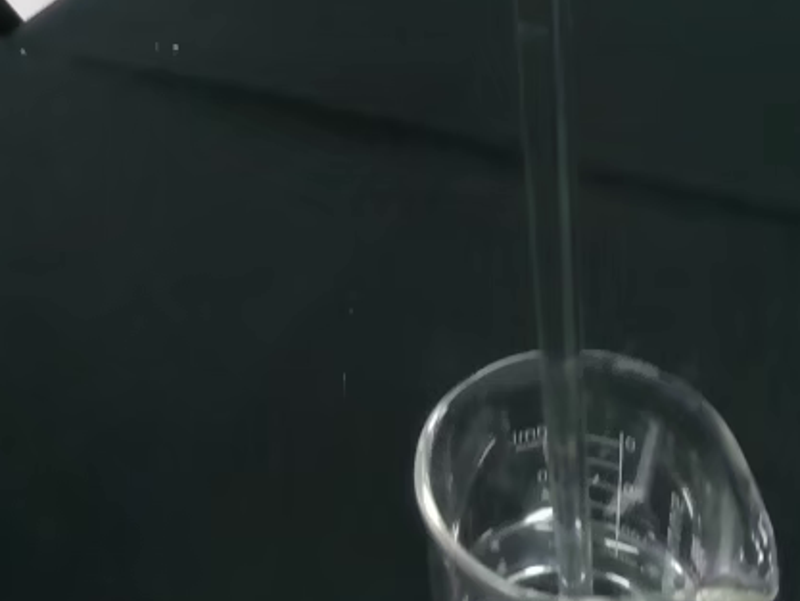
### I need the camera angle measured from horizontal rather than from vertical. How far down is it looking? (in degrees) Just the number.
44

